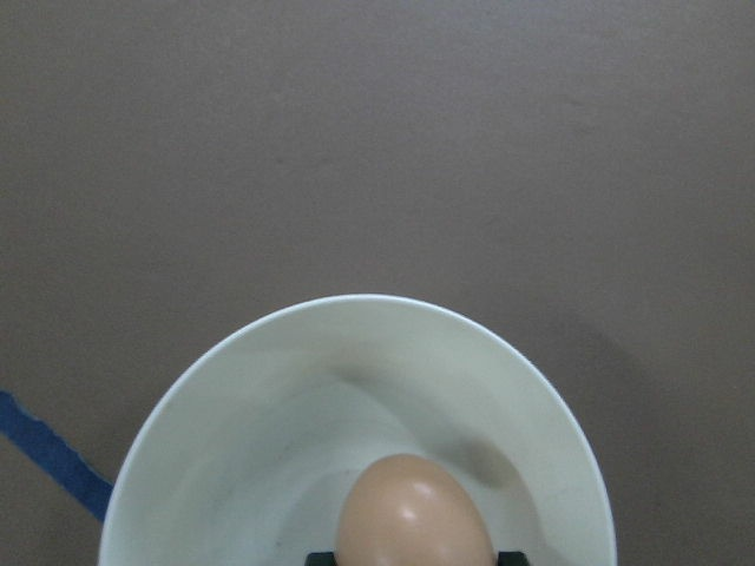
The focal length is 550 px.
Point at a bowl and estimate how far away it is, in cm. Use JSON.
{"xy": [354, 389], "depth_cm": 18.1}
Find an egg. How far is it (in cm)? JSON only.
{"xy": [412, 514], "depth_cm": 14.8}
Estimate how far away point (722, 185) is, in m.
0.226
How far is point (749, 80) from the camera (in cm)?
24.4
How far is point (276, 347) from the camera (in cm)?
15.8
